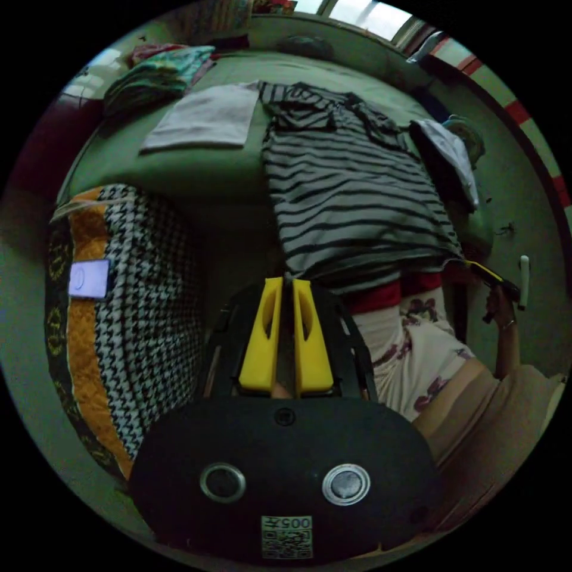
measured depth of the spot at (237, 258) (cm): 66.4
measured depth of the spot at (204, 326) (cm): 65.0
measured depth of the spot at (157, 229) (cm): 33.8
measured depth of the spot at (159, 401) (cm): 29.3
